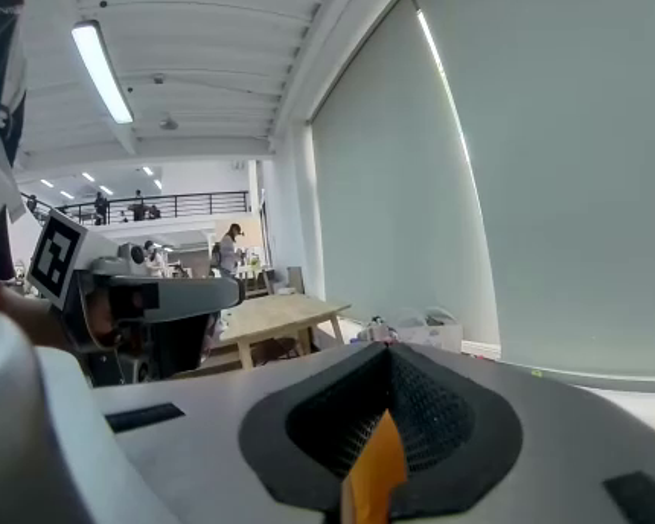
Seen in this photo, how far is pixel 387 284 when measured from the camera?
4.999 feet

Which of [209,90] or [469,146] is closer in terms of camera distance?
[469,146]

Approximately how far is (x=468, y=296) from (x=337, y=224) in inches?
52.54

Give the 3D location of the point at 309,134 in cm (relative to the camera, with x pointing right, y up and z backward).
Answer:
(-24.5, 139.9, -238.1)

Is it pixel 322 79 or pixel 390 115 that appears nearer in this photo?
pixel 390 115

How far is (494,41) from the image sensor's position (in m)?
0.48

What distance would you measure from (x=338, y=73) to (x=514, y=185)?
173.8cm

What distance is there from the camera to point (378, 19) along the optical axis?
39.26 inches

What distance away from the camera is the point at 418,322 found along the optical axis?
47.98 inches

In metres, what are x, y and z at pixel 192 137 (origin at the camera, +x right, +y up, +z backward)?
(-1.965, 1.628, -2.876)

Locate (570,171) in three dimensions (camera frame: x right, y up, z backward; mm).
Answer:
(720, 257, -417)

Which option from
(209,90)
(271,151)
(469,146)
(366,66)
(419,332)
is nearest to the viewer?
(469,146)

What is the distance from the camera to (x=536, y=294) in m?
0.61

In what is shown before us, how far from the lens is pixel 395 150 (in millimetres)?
1192

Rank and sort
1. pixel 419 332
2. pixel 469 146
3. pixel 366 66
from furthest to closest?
1. pixel 366 66
2. pixel 419 332
3. pixel 469 146

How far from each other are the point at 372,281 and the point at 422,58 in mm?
1465

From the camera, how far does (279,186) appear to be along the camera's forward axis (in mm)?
3129

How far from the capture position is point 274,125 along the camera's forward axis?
8.954 feet

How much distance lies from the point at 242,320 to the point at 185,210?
6.37 m

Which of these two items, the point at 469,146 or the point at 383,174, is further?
the point at 383,174

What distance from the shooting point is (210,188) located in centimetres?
665.3

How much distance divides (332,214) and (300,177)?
618 millimetres

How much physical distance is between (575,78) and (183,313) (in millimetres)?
1008
